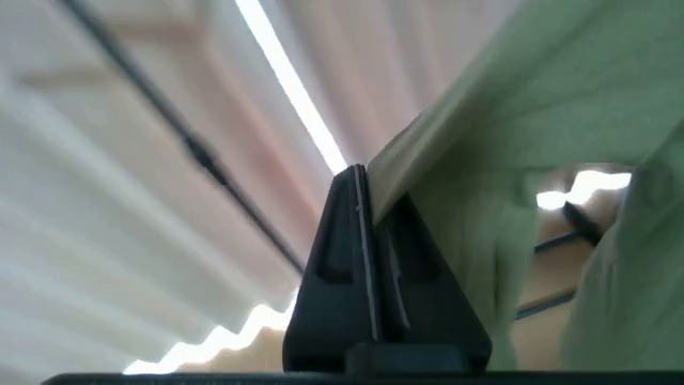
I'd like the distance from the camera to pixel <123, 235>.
around 33.2 inches

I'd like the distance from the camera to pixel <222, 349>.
around 50.5 inches

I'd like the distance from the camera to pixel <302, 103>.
around 26.4 inches

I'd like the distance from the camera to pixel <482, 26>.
around 26.1 inches

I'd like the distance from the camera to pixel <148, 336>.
around 45.7 inches

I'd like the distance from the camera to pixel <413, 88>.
around 28.3 inches

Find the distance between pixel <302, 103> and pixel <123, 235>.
around 22.0 inches

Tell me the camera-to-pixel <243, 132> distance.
around 29.0 inches

